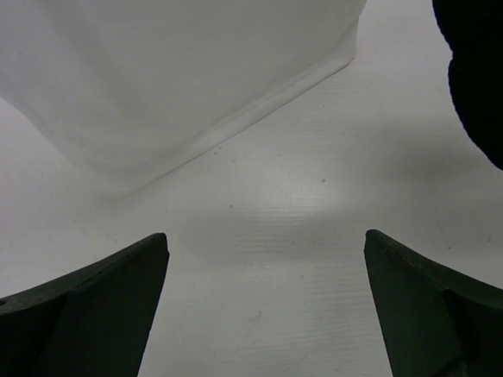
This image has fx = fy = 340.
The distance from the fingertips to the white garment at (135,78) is 112 mm.
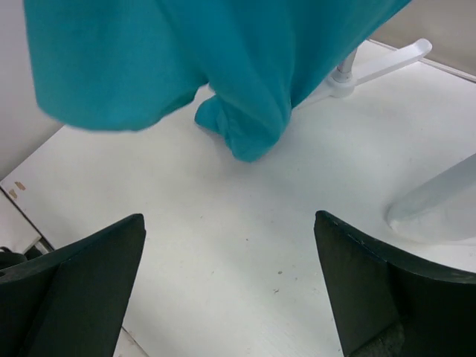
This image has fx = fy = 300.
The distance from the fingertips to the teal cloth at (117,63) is 132 mm.
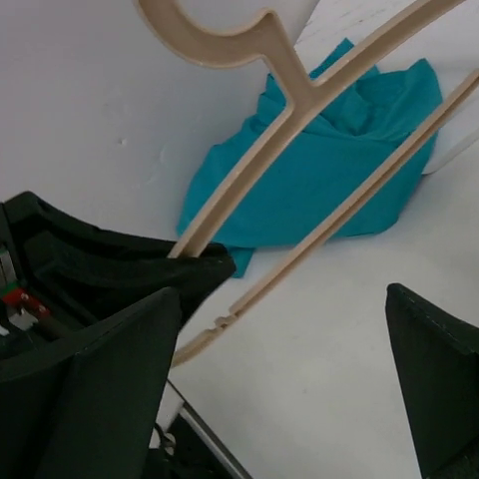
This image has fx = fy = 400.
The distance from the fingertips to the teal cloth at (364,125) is 404 mm.
